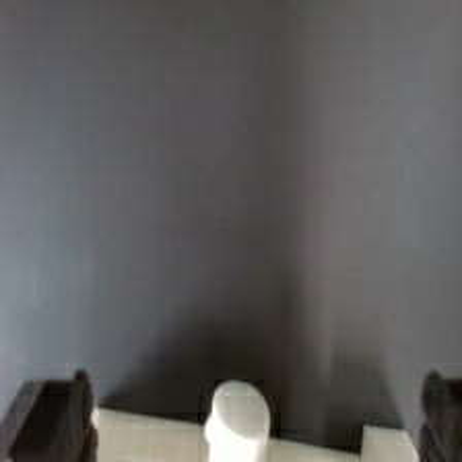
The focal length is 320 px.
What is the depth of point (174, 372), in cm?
14.4
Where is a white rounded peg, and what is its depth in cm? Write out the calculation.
Pixel: (238, 419)
Edges: (207, 420), (269, 420)
Apparent size = 269 − 207 = 62 px
Actual size ≈ 2.2 cm
Distance = focal length × actual size / apparent size = 320 × 2.2 / 62 = 11.4 cm
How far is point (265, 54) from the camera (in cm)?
12.6
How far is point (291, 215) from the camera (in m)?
0.136
